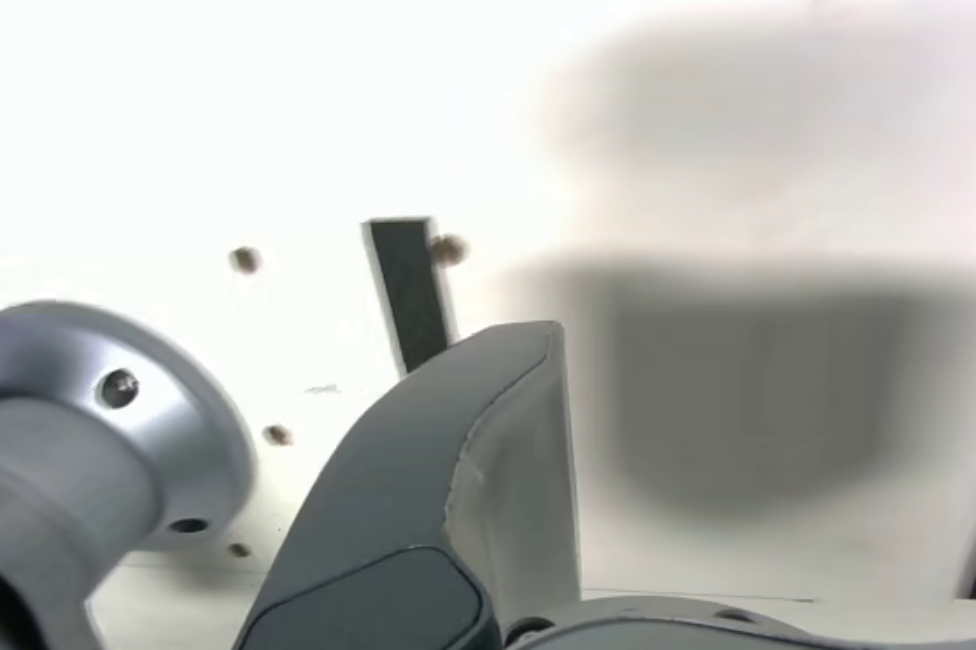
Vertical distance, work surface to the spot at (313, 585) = 13.5 cm
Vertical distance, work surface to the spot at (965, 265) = 0.0 cm
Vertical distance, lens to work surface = 18.0 cm
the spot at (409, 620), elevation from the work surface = 13.9 cm
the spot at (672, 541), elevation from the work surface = 0.0 cm
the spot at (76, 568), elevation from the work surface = 6.1 cm
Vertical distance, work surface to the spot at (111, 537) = 4.6 cm
